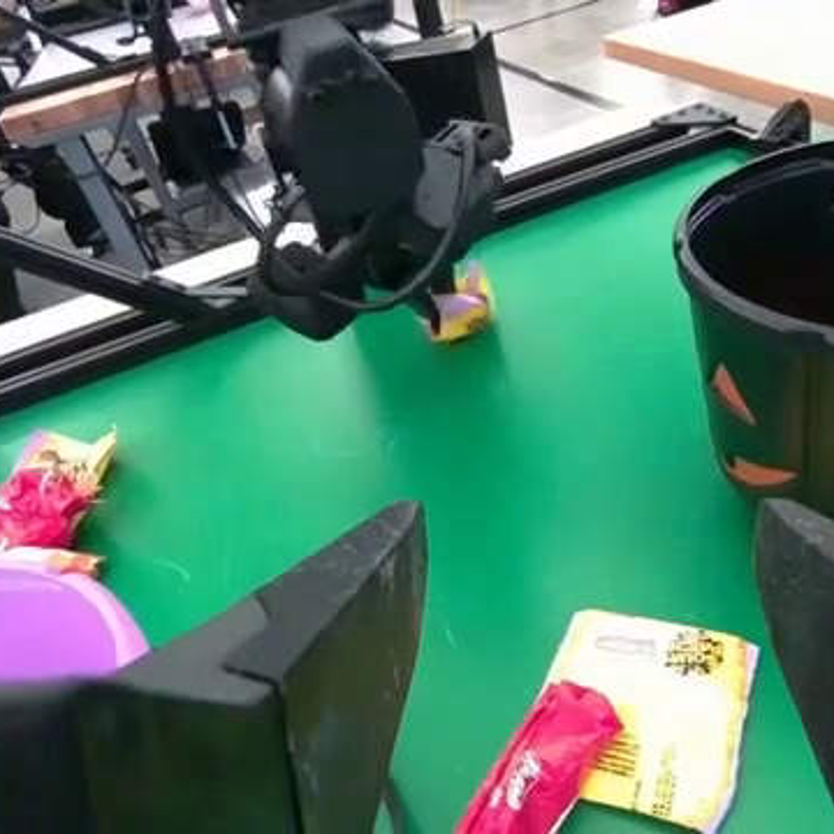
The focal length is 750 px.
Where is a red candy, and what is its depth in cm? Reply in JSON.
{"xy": [527, 798], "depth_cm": 25.4}
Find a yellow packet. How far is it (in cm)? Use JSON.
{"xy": [670, 670], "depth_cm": 29.7}
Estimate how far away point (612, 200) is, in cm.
67.1
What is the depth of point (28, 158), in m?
1.764
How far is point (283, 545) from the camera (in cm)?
40.5
